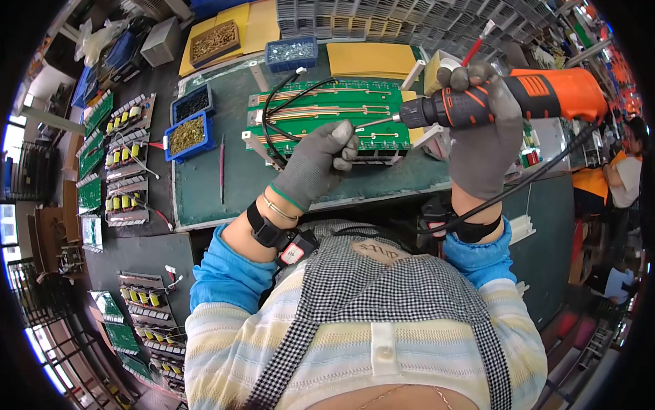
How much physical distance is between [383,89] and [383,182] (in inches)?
9.21

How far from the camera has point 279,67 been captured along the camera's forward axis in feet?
1.621

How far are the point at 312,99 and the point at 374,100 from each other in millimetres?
111

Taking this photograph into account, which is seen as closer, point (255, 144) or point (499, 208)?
point (499, 208)

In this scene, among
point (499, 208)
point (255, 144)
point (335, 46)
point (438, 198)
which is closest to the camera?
point (499, 208)

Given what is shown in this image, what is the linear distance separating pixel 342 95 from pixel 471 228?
30.1 cm

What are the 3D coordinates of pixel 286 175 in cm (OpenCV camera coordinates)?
(-5.4, -3.8, 27.9)

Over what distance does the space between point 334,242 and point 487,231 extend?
216 mm

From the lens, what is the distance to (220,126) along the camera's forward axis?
1.681ft

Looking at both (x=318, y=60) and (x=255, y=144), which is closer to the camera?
(x=255, y=144)

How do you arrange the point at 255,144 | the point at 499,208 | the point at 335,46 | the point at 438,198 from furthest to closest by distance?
the point at 335,46
the point at 255,144
the point at 438,198
the point at 499,208

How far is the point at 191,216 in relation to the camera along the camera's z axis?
0.504 meters

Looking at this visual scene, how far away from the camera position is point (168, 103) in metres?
0.520

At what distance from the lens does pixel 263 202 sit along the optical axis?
28.6cm

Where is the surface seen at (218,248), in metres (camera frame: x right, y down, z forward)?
(-0.160, 0.064, 0.283)

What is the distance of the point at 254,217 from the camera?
288 millimetres

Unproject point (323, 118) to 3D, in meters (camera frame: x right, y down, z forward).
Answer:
(-0.007, -0.149, 0.352)

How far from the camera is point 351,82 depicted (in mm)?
352

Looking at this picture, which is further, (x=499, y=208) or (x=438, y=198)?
(x=438, y=198)

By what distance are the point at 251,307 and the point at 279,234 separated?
11.6 cm

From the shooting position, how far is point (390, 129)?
35.2 cm

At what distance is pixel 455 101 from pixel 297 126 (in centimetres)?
26.8

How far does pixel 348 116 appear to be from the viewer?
35.2 cm
